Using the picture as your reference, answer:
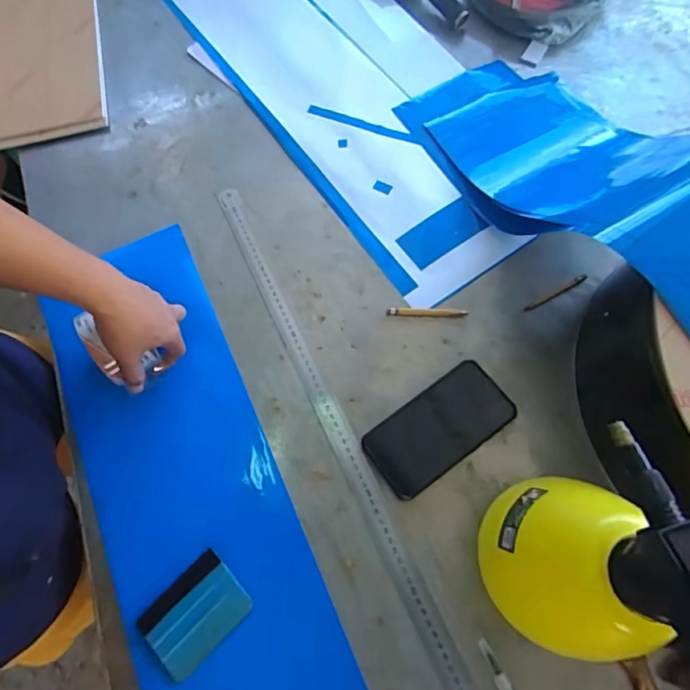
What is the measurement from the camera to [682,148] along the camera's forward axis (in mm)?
586

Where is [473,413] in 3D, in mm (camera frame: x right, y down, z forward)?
(141, 74, 589)

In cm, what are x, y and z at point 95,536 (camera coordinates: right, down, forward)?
(-27.1, 20.5, 55.3)

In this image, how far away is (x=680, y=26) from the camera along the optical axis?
80.5 centimetres

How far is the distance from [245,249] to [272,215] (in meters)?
0.062

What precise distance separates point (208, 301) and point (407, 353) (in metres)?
0.255

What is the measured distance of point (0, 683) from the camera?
112.7 cm

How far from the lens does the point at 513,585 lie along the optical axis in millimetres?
446

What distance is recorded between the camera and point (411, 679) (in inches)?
20.29

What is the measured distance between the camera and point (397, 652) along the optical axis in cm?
52.2

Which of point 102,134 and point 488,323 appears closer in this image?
point 488,323

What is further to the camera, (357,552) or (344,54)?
(344,54)

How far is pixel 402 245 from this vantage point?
2.195 ft

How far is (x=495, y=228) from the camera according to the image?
2.155ft

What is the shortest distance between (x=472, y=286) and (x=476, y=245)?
0.054m

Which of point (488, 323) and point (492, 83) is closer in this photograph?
point (488, 323)

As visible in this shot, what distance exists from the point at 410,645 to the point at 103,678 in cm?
98.4

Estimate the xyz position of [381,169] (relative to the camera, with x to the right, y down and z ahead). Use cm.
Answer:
(4.9, -24.3, 68.9)

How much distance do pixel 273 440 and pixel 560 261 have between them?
0.413m

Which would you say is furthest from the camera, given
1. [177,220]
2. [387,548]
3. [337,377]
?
[177,220]

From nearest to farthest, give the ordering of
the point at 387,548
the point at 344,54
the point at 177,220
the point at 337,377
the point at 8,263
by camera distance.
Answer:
the point at 8,263, the point at 387,548, the point at 337,377, the point at 177,220, the point at 344,54

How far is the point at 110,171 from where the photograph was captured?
2.275ft

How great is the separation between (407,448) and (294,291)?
23.3cm
